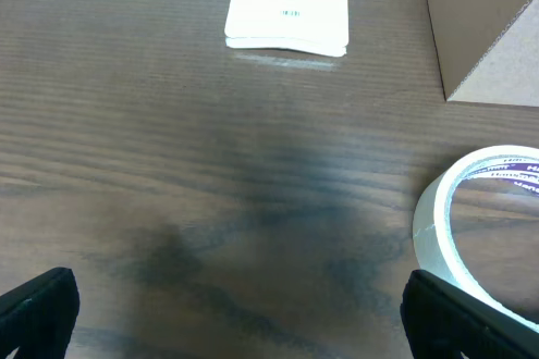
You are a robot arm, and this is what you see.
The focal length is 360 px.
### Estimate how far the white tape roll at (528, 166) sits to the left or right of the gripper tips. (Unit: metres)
0.145 metres to the right

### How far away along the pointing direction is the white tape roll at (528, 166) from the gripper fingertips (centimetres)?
8.5 centimetres

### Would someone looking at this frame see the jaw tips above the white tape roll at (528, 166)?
no

